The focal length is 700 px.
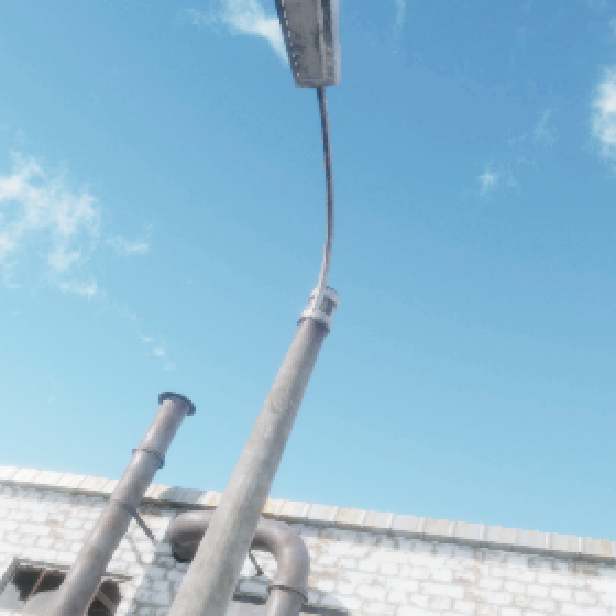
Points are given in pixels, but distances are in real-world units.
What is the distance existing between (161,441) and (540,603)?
328 inches

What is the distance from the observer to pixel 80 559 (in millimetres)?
13944

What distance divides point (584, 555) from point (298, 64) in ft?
34.6

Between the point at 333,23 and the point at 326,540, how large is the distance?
11032mm

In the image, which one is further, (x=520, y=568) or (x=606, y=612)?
(x=520, y=568)

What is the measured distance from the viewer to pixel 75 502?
16.6 meters

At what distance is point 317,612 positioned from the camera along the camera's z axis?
527 inches

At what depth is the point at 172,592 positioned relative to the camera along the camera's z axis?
47.1ft

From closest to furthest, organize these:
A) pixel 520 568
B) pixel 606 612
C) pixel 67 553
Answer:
pixel 606 612, pixel 520 568, pixel 67 553

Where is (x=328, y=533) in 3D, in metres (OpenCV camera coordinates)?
(0.52, 4.51, 14.36)

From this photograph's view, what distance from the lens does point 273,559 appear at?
46.8ft

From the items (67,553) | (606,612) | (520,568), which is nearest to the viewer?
(606,612)

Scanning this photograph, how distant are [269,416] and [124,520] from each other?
10232 millimetres

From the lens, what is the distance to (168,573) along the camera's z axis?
1470 cm

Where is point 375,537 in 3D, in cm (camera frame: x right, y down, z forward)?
(141, 453, 1402)

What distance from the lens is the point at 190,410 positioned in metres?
16.6

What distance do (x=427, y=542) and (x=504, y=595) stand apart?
1761mm

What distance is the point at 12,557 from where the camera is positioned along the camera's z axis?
15.9 metres

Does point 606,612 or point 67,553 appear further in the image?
point 67,553

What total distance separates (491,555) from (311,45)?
1063cm

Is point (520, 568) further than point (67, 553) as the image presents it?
No

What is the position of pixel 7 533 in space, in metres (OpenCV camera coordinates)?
(-6.36, 4.86, 16.44)

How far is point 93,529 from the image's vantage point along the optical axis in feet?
47.3
